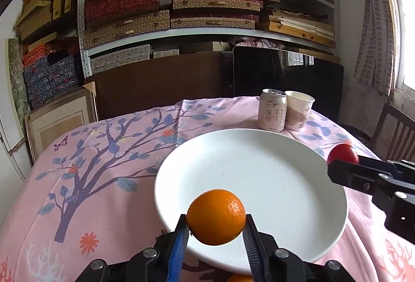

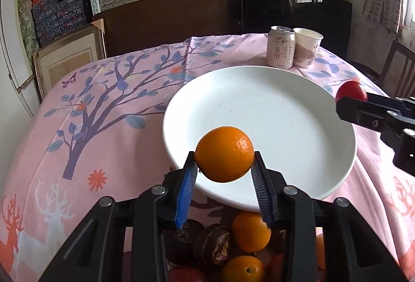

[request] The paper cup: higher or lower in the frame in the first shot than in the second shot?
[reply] lower
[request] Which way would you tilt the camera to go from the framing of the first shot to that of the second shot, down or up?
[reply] down
